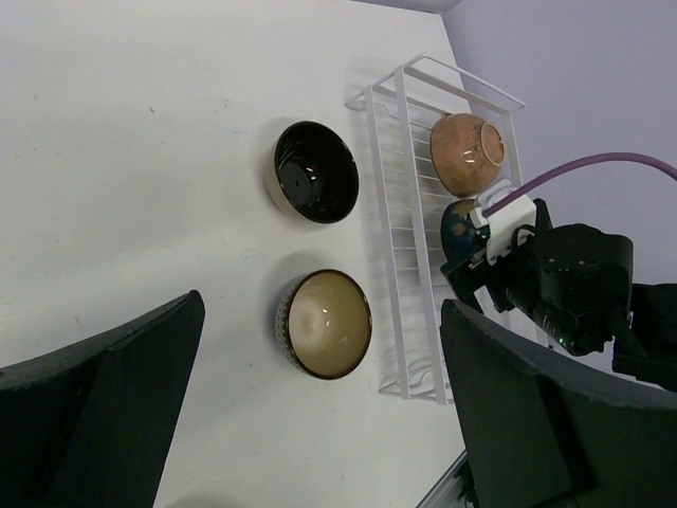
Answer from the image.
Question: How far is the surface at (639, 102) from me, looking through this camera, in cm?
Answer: About 64.1 cm.

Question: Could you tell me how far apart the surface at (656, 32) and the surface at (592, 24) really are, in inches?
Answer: Just about 3.5 in.

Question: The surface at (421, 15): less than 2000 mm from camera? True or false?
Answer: true

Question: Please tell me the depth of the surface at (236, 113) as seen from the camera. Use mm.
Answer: It's about 458 mm away.

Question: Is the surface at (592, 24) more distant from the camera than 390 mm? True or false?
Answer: true

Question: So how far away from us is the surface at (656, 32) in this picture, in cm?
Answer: Roughly 60.5 cm from the viewpoint.

